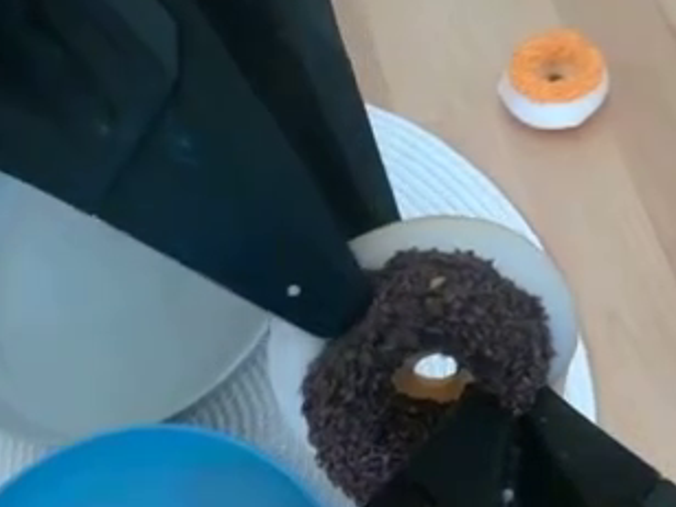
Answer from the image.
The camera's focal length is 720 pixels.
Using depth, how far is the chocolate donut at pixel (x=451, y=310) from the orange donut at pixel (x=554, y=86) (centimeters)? roughly 25.0 centimeters
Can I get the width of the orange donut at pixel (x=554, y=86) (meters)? roughly 0.048 meters
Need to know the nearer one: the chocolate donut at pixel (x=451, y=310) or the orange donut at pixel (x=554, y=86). the chocolate donut
